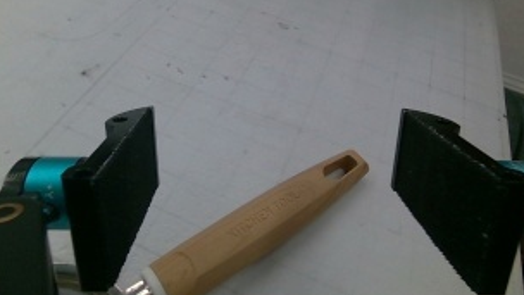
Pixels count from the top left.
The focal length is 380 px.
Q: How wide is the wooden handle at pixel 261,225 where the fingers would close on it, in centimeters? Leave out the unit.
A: 2.2
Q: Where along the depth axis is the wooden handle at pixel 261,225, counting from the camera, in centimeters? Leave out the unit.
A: 16.4
